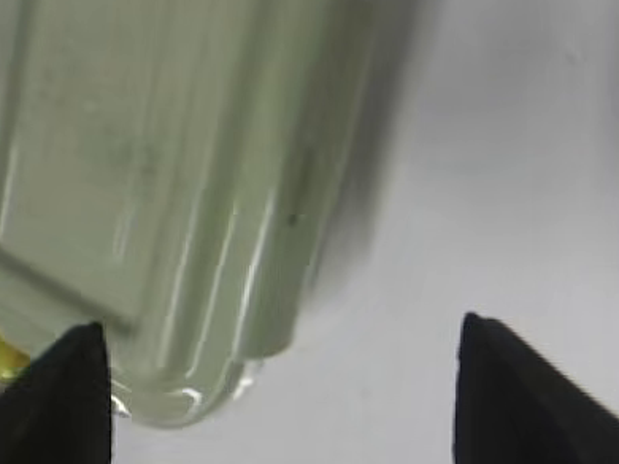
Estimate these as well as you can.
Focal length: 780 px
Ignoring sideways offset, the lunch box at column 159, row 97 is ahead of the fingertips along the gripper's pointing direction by 6 centimetres.
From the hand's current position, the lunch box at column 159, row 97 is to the left.
